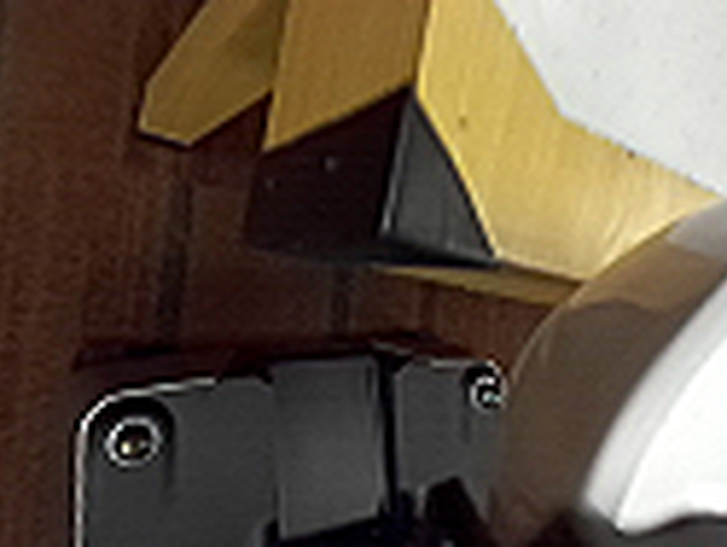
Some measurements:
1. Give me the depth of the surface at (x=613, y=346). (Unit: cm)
Looks like 11.2 cm.
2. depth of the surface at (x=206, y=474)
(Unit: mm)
Depth: 663 mm.
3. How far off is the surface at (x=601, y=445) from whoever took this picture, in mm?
Estimated at 103 mm.
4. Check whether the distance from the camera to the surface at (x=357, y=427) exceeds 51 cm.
Yes.
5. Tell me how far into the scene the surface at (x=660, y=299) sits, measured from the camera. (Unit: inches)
4.3 in, roughly.
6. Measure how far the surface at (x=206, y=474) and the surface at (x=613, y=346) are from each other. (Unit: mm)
Roughly 647 mm.
